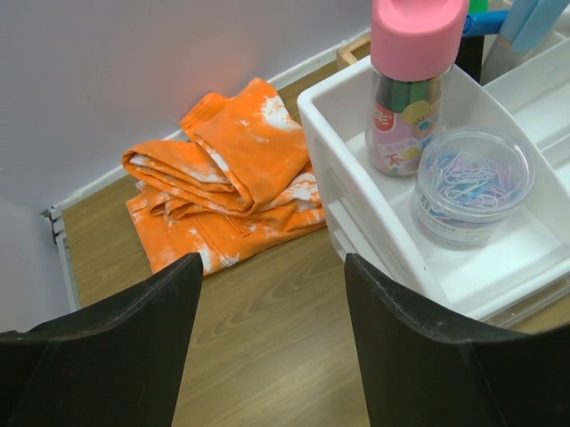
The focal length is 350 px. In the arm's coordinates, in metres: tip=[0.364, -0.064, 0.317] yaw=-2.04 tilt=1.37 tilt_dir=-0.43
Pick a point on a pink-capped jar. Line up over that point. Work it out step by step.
Pink-capped jar: pixel (416, 33)
Where the gripper would land: (334, 350)
Gap right in the image ~ 0.071 m
Gap up in the image ~ 0.088 m
Image right, in the arm's axes = (cos(yaw), sin(yaw)) = (cos(-2.04), sin(-2.04)) = (-0.452, -0.892)
Image up, in the arm's axes = (-sin(yaw), cos(yaw)) = (0.892, -0.452)
Move = gap right * image right + gap up * image up = 0.071 * (-0.452, -0.892) + 0.088 * (0.892, -0.452) = (0.046, -0.103) m
New position = tip + move = (0.364, -0.064) + (0.046, -0.103) = (0.410, -0.167) m
Distance to move = sqrt(0.046**2 + (-0.103)**2) = 0.113 m
Lined up to begin with (within 0.02 m)? 0.113 >= 0.02, so no
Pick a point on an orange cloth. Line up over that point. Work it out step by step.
Orange cloth: pixel (226, 195)
Where the gripper would land: (334, 350)
Gap right in the image ~ -0.126 m
Gap up in the image ~ 0.191 m
Image right, in the arm's axes = (cos(yaw), sin(yaw)) = (cos(-2.04), sin(-2.04)) = (-0.452, -0.892)
Image up, in the arm's axes = (-sin(yaw), cos(yaw)) = (0.892, -0.452)
Move = gap right * image right + gap up * image up = -0.126 * (-0.452, -0.892) + 0.191 * (0.892, -0.452) = (0.227, 0.026) m
New position = tip + move = (0.364, -0.064) + (0.227, 0.026) = (0.591, -0.038) m
Distance to move = sqrt(0.227**2 + 0.026**2) = 0.228 m
Lined up to begin with (within 0.02 m)? 0.228 >= 0.02, so no
